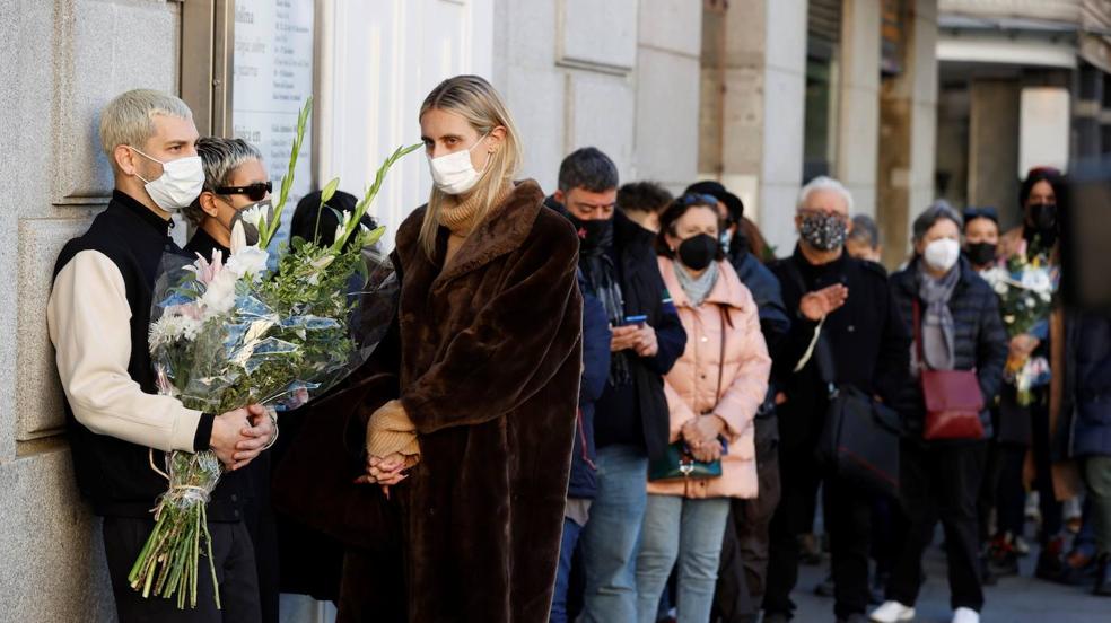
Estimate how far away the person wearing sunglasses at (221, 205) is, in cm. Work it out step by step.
Edges: (227, 137), (227, 256)
Physical size ~ 35.0 cm
Size in pixels = 256 - 137 = 119 px
Focal length ~ 1800 px
Distance = focal length * physical size / size in pixels = 1800 * 35.0 / 119 = 529.4 cm
